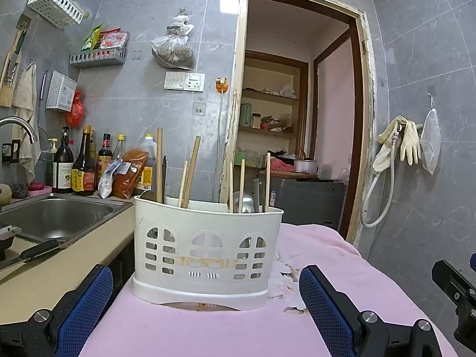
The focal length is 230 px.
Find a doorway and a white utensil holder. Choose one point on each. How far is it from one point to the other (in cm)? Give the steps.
Doorway: pixel (255, 67), depth ≈ 211.3 cm
White utensil holder: pixel (203, 252), depth ≈ 25.7 cm
Difference across the image ≈ 157.6 cm
Depth difference = 211.3 - 25.7 = 185.6 cm
Straight-line distance = √(difference across the image² + depth difference²) = √(157.6² + 185.6²) = 243.5 cm
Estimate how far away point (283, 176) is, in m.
1.397
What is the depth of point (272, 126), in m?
2.176
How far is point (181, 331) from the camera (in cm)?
22.4
